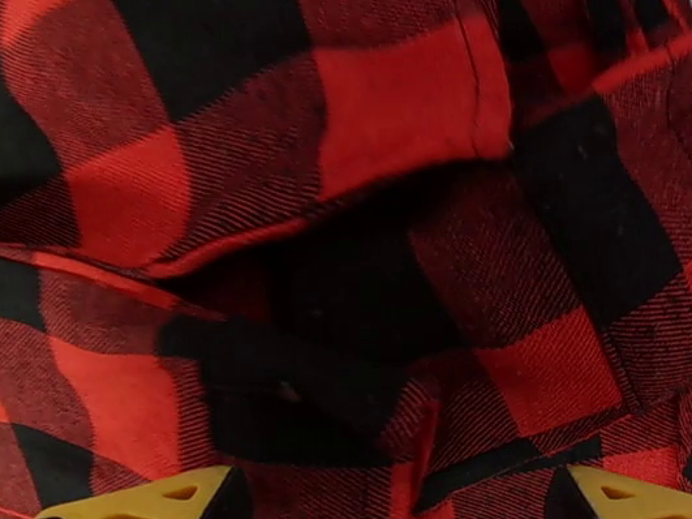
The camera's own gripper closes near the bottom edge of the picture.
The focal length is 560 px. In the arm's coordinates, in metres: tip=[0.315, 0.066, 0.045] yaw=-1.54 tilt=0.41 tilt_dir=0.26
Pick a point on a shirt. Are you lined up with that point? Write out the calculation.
Shirt: at (302, 154)
Going straight down, the gripper lands at: (420, 414)
Offset right in the picture ≈ -0.020 m
Offset up in the picture ≈ 0.061 m
Picture right, in the arm's axes = (cos(yaw), sin(yaw)) = (cos(-1.54), sin(-1.54)) = (0.031, -1.000)
Picture up, in the arm's axes = (-sin(yaw), cos(yaw)) = (1.000, 0.031)
Move = offset right · picture right + offset up · picture up = -0.020 · (0.031, -1.000) + 0.061 · (1.000, 0.031) = (0.060, 0.022) m
Goal = tip + move = (0.315, 0.066) + (0.060, 0.022) = (0.375, 0.088) m
Distance to move = √(0.060² + 0.022²) = 0.064 m
Lined up (within 0.02 m)? 0.064 ≥ 0.02, so no
